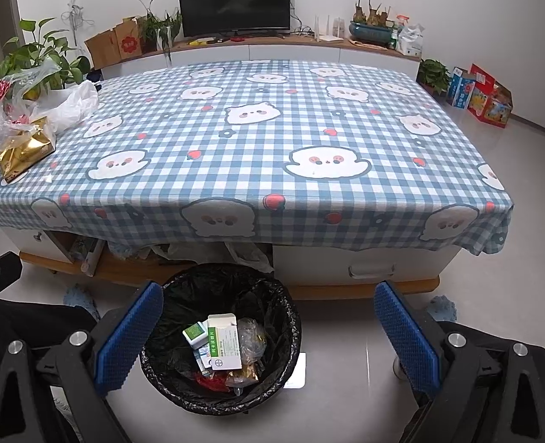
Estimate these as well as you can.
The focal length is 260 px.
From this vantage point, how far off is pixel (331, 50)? about 136.1 centimetres
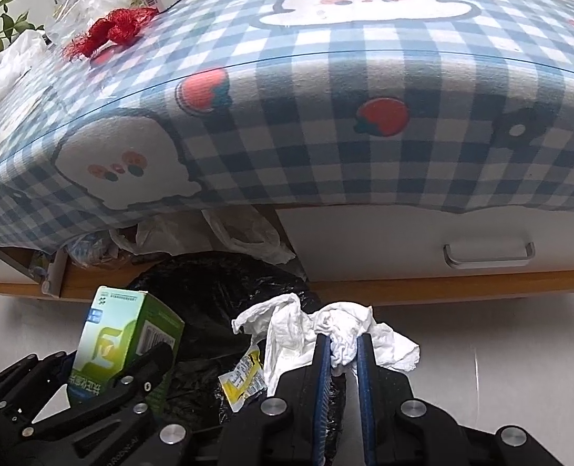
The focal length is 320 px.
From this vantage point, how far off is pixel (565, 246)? about 25.9 centimetres
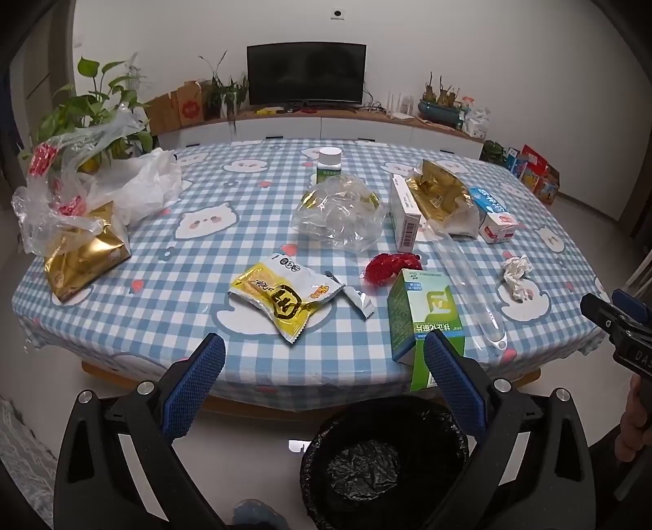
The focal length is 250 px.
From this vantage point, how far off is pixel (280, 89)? about 127.4 centimetres
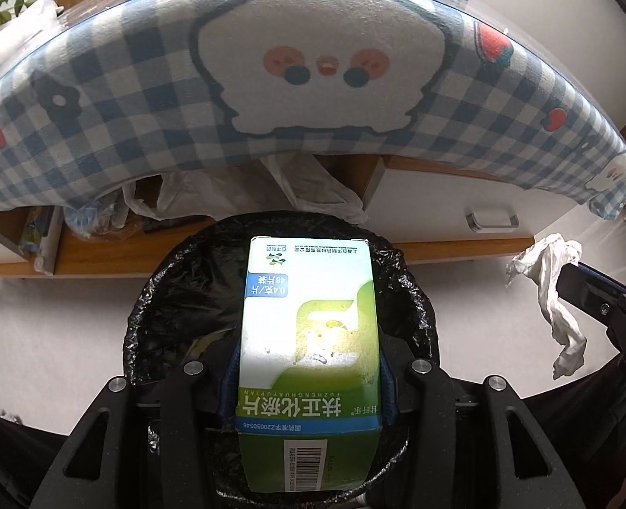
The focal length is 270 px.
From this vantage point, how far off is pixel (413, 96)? about 10.2 centimetres
